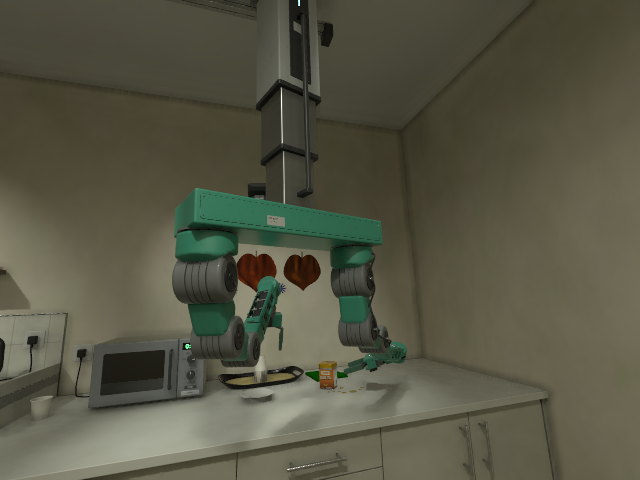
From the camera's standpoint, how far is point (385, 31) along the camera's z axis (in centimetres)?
159.2

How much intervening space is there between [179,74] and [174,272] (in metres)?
1.622

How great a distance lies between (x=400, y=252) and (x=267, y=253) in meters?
0.977

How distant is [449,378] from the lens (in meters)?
1.611

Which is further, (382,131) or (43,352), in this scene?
(382,131)

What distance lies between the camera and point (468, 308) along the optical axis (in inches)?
70.54

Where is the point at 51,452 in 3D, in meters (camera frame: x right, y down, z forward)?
(-0.806, 0.638, 0.938)

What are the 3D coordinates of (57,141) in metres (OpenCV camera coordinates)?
(-1.493, -0.560, 1.777)

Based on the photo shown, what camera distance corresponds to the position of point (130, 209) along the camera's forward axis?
1821mm

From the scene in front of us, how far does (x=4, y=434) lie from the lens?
109.1cm

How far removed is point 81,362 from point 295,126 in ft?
5.376

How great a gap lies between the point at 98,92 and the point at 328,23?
1468 millimetres

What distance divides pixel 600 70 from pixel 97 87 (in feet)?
8.321

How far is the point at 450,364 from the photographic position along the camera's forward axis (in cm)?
192.1

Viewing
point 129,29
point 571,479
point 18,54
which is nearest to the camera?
point 571,479

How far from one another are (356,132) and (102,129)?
1672 millimetres

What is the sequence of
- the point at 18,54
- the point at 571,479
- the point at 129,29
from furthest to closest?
the point at 18,54
the point at 129,29
the point at 571,479

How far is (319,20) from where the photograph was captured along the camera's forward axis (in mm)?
1409

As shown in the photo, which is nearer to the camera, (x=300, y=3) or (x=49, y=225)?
(x=300, y=3)

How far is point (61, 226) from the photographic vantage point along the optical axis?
5.584 feet

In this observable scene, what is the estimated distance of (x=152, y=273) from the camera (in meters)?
1.789

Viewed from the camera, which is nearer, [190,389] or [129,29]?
[190,389]

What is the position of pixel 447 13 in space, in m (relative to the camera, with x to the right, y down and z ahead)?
(0.614, -1.090, 1.504)
